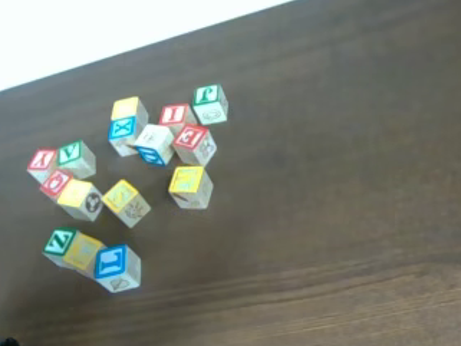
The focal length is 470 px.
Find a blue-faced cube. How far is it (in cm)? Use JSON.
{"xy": [118, 269], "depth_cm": 41.5}
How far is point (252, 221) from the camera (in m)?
0.443
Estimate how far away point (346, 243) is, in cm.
40.5
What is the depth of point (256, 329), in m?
0.383
